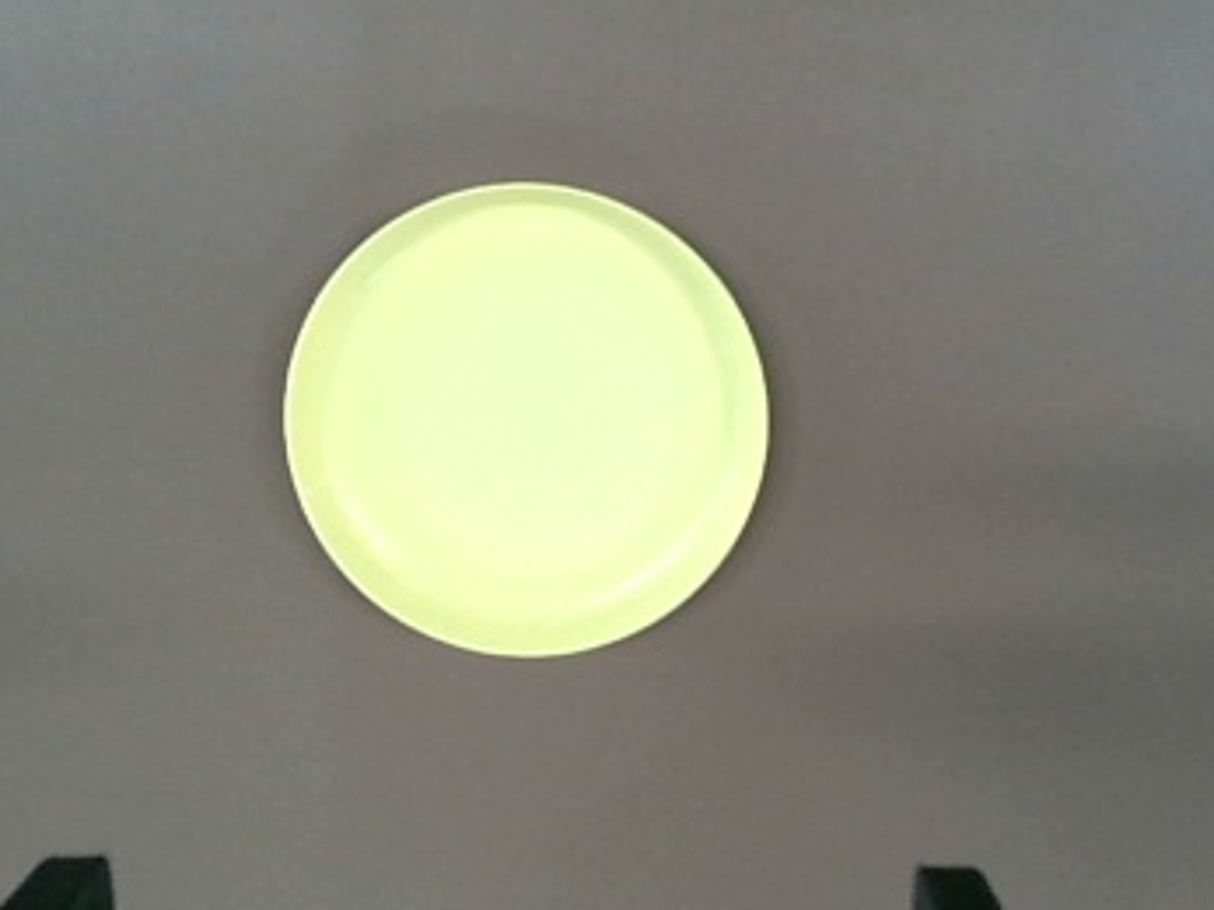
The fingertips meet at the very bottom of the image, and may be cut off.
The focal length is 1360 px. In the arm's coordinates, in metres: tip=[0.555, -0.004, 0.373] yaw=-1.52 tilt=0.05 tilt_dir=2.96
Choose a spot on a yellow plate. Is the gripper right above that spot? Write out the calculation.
Yellow plate: at (526, 421)
Spot straight below the gripper: (591, 406)
Error right in the image: about -0.025 m
Error up in the image: about -0.006 m
Image right, in the arm's axes = (cos(yaw), sin(yaw)) = (cos(-1.52), sin(-1.52)) = (0.051, -0.999)
Image up, in the arm's axes = (-sin(yaw), cos(yaw)) = (0.999, 0.051)
Move = error right * image right + error up * image up = -0.025 * (0.051, -0.999) + (-0.006) * (0.999, 0.051) = (-0.007, 0.025) m
Goal = tip + move = (0.555, -0.004) + (-0.007, 0.025) = (0.548, 0.021) m
Length of the move = sqrt((-0.007)^2 + 0.025^2) = 0.026 m
Lined up (within 0.02 m)? 0.026 >= 0.02, so no
